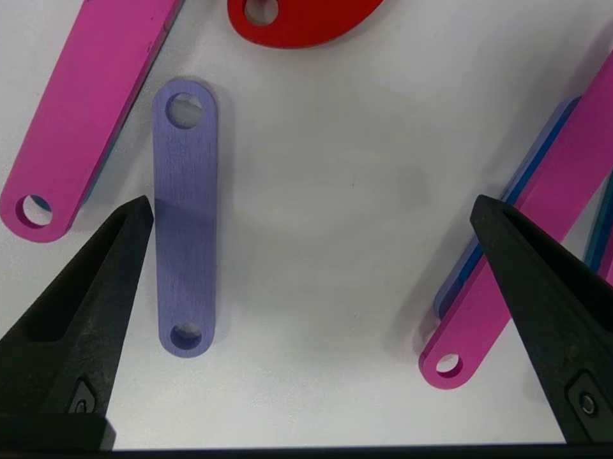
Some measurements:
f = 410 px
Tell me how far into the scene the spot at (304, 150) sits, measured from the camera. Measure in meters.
0.129 m
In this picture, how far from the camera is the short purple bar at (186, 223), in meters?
0.124 m
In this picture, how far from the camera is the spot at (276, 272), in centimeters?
13.9 cm
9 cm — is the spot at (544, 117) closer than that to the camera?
No
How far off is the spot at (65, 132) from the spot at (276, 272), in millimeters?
75 mm
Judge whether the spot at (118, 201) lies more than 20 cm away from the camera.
No
